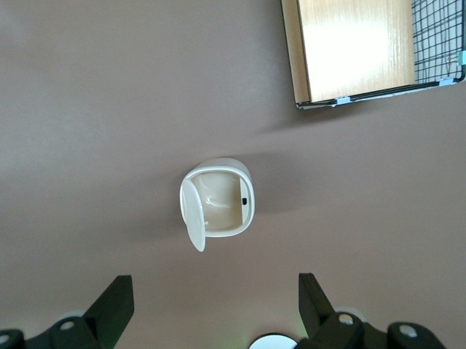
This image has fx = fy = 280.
1. The lid near (193, 205) right of the gripper?
1) No
2) Yes
1
2. How far is the lid near (193, 205) in front of your fingers, counting only the direction they point?
1) 34.1 cm
2) 50.4 cm
1
